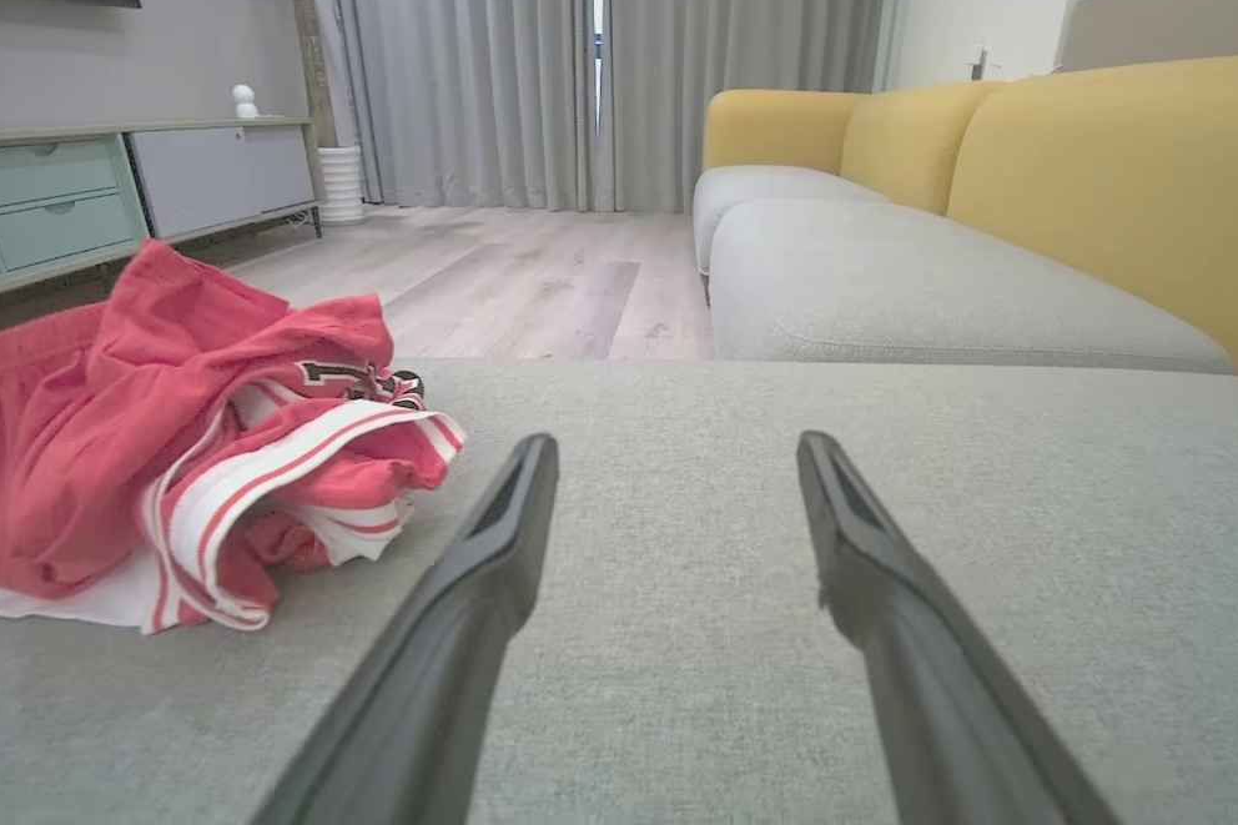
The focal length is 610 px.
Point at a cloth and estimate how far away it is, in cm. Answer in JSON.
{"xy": [200, 448], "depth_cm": 21.5}
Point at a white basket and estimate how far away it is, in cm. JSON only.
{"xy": [338, 159], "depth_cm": 284.3}
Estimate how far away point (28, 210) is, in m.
1.44
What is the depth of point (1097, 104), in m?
1.02
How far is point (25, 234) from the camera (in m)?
1.44
